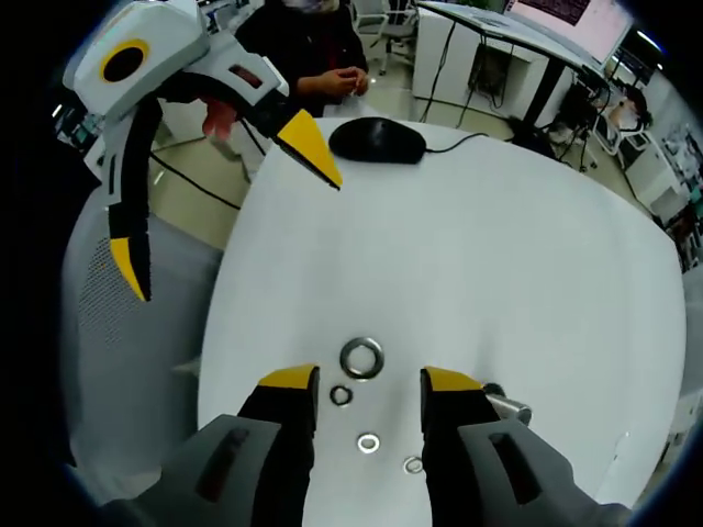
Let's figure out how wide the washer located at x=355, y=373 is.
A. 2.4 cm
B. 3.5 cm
B.

